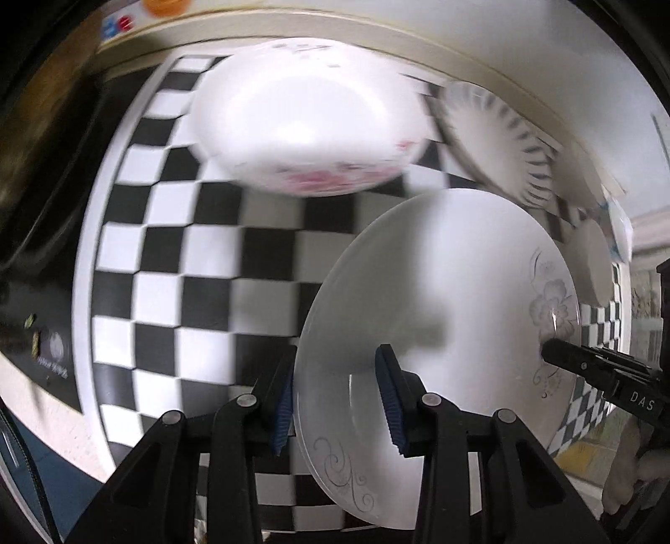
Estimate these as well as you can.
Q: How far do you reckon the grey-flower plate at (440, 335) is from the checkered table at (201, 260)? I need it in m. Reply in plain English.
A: Going straight from the grey-flower plate at (440, 335) to the checkered table at (201, 260) covers 0.156 m.
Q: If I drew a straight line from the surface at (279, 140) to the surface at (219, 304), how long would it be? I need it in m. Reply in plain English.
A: Straight-line distance, the surface at (279, 140) to the surface at (219, 304): 0.133 m.
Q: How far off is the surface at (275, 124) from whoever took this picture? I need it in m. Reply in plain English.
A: The surface at (275, 124) lies at roughly 0.178 m from the camera.
